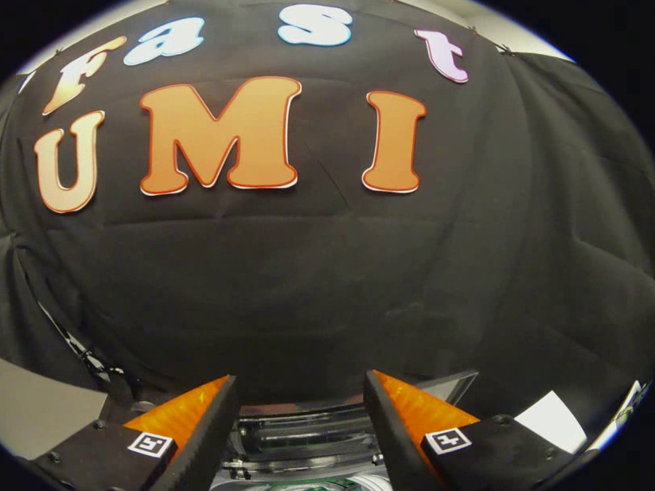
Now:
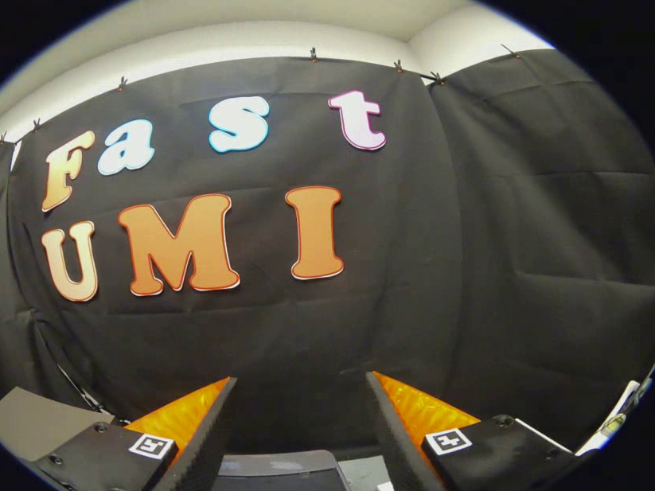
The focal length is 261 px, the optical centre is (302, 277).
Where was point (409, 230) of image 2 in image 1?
[484, 166]
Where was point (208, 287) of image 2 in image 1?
[252, 184]
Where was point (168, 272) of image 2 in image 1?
[199, 163]
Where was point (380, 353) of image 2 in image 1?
[429, 296]
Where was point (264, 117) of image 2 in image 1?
[346, 24]
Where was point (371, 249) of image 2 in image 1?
[448, 175]
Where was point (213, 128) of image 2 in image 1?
[283, 23]
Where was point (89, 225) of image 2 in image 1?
[98, 115]
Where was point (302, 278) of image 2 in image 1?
[372, 189]
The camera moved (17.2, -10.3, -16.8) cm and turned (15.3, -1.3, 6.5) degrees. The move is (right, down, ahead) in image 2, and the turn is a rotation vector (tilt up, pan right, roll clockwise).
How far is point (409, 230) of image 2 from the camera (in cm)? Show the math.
Same point in image 1: (484, 166)
Lens distortion: too large to triangulate
Depth ≈ 83.9 cm
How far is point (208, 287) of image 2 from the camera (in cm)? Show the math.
Same point in image 1: (252, 184)
Lens distortion: too large to triangulate
Depth ≈ 77.5 cm
